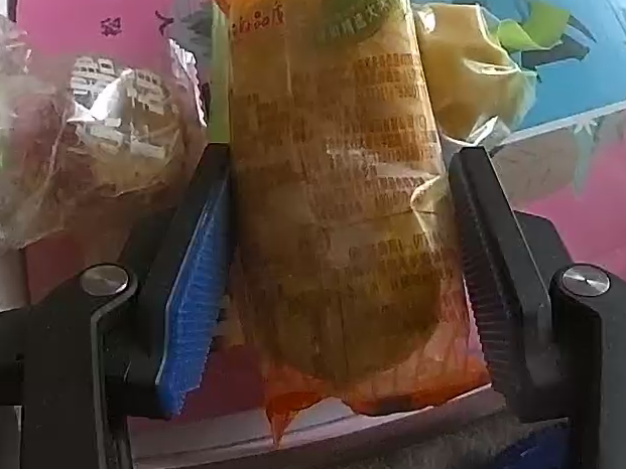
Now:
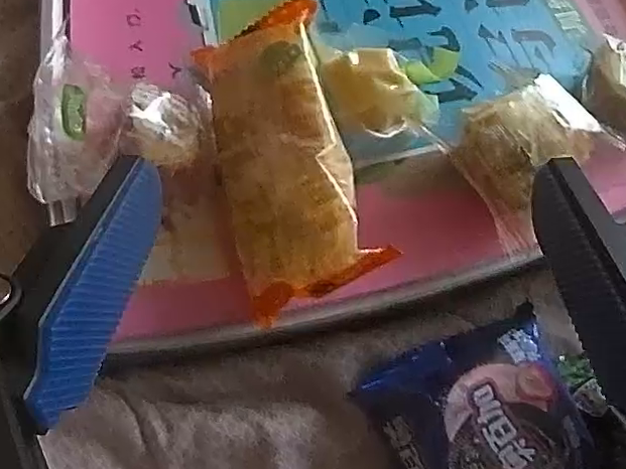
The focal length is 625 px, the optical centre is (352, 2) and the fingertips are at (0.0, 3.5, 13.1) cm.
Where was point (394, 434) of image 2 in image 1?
out of view
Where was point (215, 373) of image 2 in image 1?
out of view
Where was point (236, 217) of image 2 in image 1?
[257, 283]
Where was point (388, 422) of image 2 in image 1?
out of view
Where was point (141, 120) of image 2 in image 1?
[87, 124]
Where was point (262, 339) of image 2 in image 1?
[291, 455]
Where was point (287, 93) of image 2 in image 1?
[368, 76]
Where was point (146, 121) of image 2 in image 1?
[96, 125]
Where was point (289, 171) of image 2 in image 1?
[362, 218]
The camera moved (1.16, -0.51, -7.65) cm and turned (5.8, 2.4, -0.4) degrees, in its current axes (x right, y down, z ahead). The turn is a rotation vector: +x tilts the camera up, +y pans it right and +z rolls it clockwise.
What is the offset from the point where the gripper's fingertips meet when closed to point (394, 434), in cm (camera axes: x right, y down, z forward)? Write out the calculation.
Match in image 1: out of view, so can't triangulate
Estimated depth ≈ 15.1 cm
Right of the camera ≈ 1.2 cm
Down from the camera ≈ 12.7 cm
Offset = (right, down, depth) − fingertips = (1.2, 12.7, 15.1) − (0.0, 3.5, 13.1) = (1.2, 9.2, 2.0) cm
Between the fingers? no
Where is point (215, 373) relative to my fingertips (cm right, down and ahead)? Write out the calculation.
Match in image 1: out of view, so can't triangulate
Estimated depth ≈ 15.6 cm
Right of the camera ≈ -4.0 cm
Down from the camera ≈ 10.9 cm
Offset = (right, down, depth) − fingertips = (-4.0, 10.9, 15.6) − (0.0, 3.5, 13.1) = (-4.0, 7.4, 2.5) cm
Between the fingers? no
